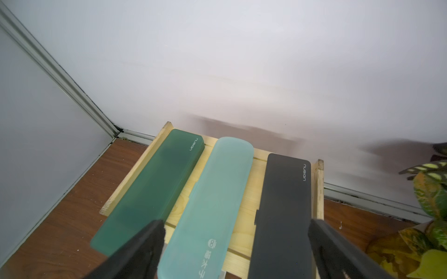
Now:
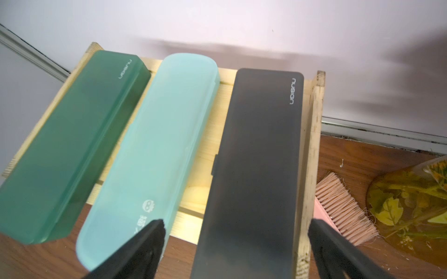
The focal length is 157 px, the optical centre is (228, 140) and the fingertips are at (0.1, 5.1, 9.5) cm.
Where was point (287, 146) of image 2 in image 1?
[300, 209]
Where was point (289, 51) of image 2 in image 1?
[296, 137]
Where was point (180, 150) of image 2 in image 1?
[231, 205]
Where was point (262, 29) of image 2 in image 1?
[278, 122]
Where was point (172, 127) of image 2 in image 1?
[225, 188]
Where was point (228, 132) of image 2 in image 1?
[265, 194]
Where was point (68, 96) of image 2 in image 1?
[153, 159]
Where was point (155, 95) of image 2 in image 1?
[214, 164]
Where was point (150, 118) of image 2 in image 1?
[210, 180]
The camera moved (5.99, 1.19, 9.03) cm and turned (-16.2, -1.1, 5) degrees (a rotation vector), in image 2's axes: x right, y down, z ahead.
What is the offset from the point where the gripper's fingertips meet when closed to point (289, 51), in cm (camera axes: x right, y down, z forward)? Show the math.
Same point in image 1: (296, 137)
Lens distortion: small, but non-square pixels can throw off triangulation
Depth ≈ 25.0 cm
Right of the camera ≈ 9.7 cm
Down from the camera ≈ -13.1 cm
Offset = (right, down, depth) − fingertips = (9.7, -13.1, 25.0) − (0.1, 5.1, 9.5) = (9.6, -18.2, 15.5) cm
Between the fingers? no
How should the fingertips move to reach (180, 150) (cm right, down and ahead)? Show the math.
Same point in image 1: (231, 205)
Lens distortion: small
Corrected for the turn = (231, 205) rotated by (16.2, 1.1, -5) degrees = (237, 157)
Disparity in x = 237 − 180 = 57 px
Pixels from centre = 237 − 228 = 9 px
Depth = (focal length × move right − pixels from centre × move ahead) / disparity = (157 × 5.99 − 9 × 9.03) / 57 = (940.43 − 81.27) / 57 = 859.16 / 57 = 15.1 cm
Right of the camera = (x − centre x) × depth / focal length = (180 − 228) × 15.1 / 157 = -4.6 cm
Down from the camera = (y − centre y) × depth / focal length = (150 − 140) × 15.1 / 157 = 1.0 cm
Offset = (right, down, depth) − fingertips = (-4.6, 1.0, 15.1) − (0.1, 5.1, 9.5) = (-4.7, -4.1, 5.6) cm
Between the fingers? no
